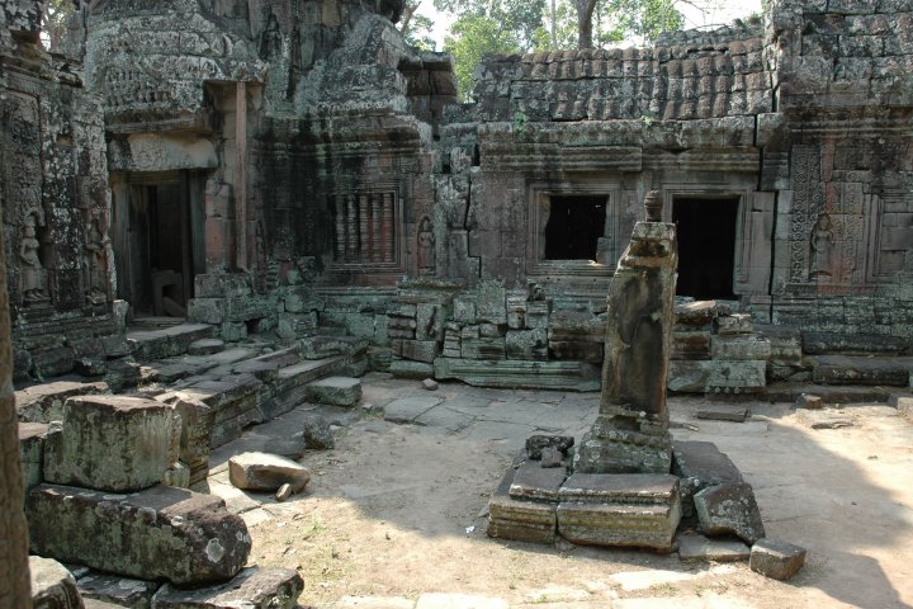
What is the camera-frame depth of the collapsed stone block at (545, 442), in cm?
486.1
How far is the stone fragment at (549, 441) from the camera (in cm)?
486.1
